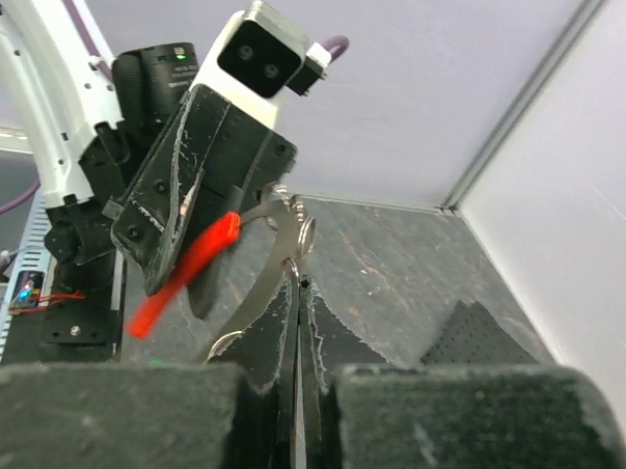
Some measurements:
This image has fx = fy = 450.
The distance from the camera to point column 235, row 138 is twenty-five centimetres.
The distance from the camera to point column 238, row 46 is twenty-six centimetres.
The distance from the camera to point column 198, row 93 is twenty-four centimetres.
